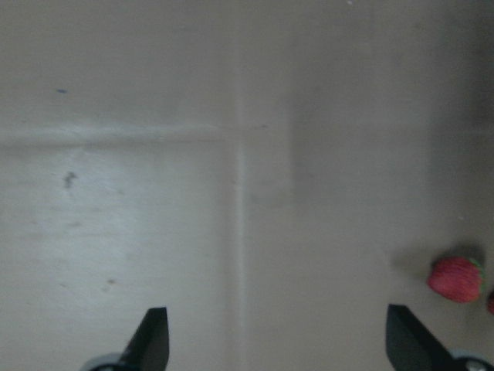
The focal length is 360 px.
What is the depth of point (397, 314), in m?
0.135
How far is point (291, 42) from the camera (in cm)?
23.3
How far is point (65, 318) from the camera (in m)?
0.267
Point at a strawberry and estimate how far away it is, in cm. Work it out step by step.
Position in the image: (457, 276)
Opposite edges: (449, 299), (465, 258)
Span in pixels = √((465 − 449)² + (299 − 258)²) = 44 px
Actual span ≈ 3.2 cm
Depth = focal length × actual span ÷ span in pixels = 360 × 3.2 ÷ 44 = 26.2 cm
